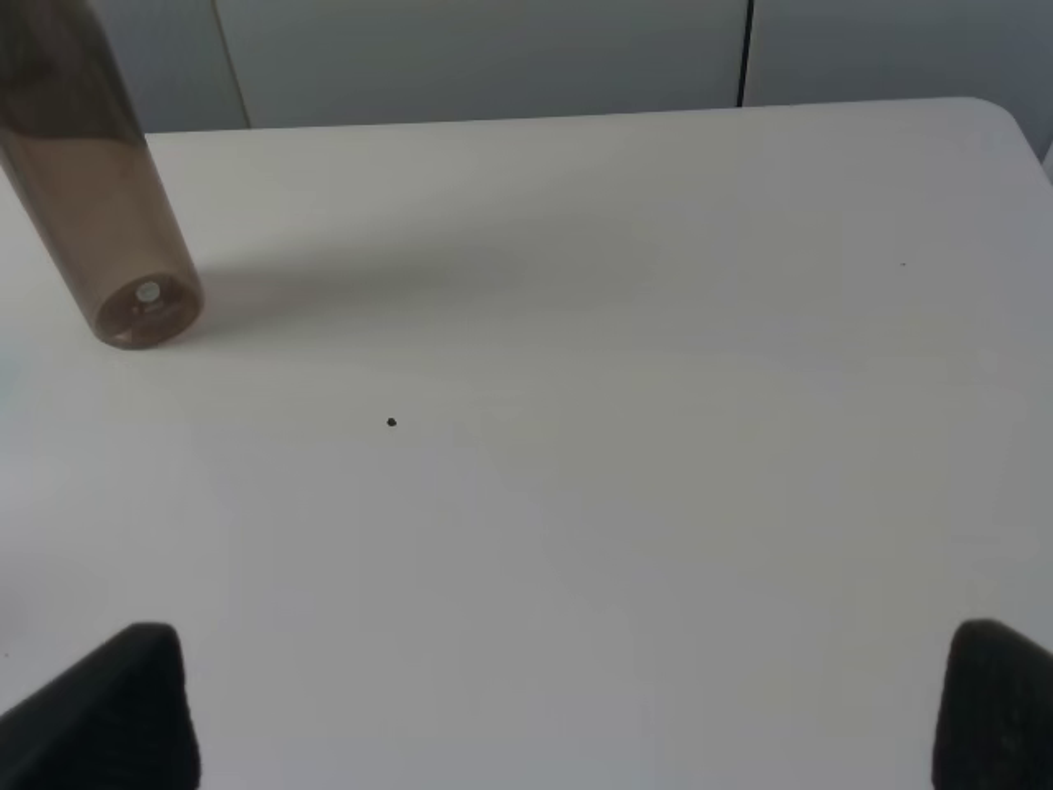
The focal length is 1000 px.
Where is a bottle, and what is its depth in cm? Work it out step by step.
Location: (102, 198)
Endpoints: (19, 196), (146, 146)
Span in pixels = √((146 − 19)² + (196 − 146)²) = 136 px
Actual span ≈ 6.1 cm
Distance = focal length × actual span ÷ span in pixels = 1000 × 6.1 ÷ 136 = 44.9 cm
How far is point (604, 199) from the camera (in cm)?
61.4
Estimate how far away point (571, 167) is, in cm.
63.9
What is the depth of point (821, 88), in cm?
73.7
